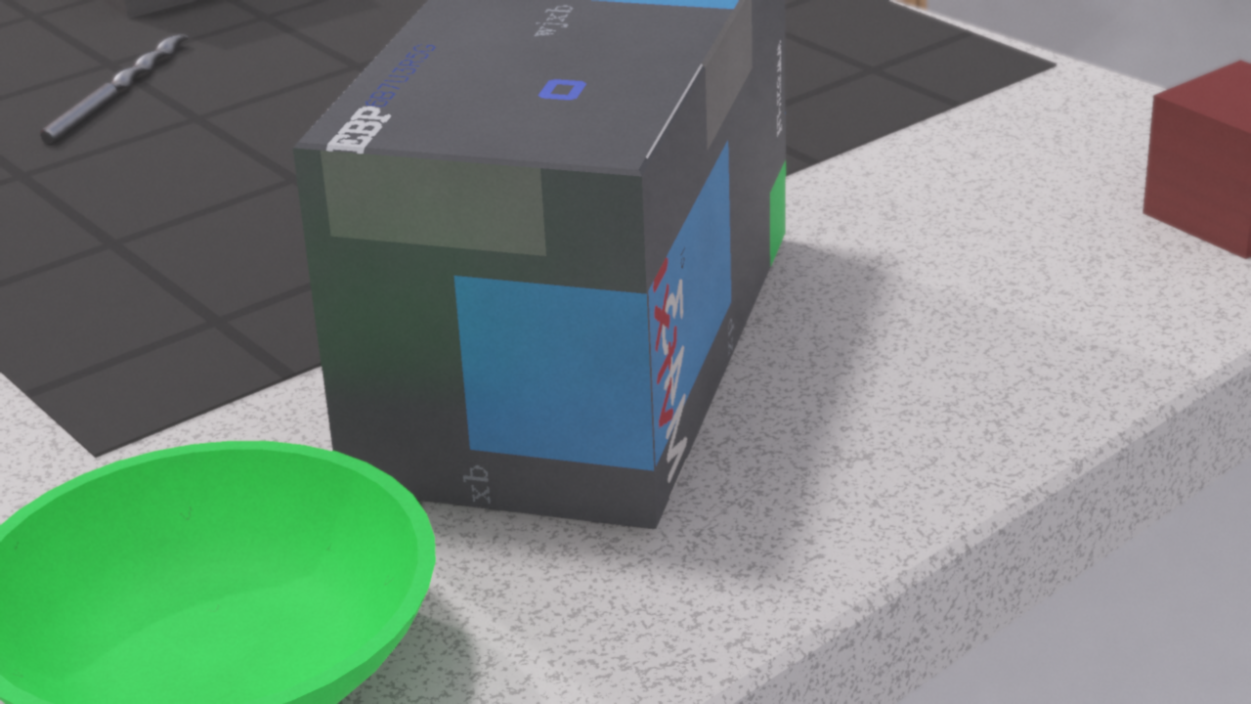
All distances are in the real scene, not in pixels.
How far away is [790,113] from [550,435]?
18.9cm

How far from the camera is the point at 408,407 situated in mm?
403

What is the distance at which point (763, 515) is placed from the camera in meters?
0.408

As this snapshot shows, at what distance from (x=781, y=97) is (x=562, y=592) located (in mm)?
142

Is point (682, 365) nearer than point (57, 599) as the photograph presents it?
No

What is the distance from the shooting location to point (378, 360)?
0.399 m

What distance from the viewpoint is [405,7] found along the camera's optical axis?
0.637 metres

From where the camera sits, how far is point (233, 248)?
50.8 centimetres

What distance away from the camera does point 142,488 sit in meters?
0.393

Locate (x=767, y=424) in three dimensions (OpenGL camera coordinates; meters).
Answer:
(0.029, -0.015, -0.435)

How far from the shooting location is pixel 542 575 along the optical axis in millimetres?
394

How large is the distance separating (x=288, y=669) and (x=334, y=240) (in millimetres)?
77

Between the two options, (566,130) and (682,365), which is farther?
(682,365)

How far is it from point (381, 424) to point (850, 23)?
0.838ft

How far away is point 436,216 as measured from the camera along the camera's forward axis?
0.380 meters

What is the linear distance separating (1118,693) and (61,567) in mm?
1188

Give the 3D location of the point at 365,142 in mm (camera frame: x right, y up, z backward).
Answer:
(-46, 37, -380)

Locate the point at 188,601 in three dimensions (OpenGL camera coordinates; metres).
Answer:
(-0.078, -0.044, -0.385)

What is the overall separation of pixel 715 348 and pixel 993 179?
0.120 metres

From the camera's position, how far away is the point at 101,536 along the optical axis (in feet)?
1.275
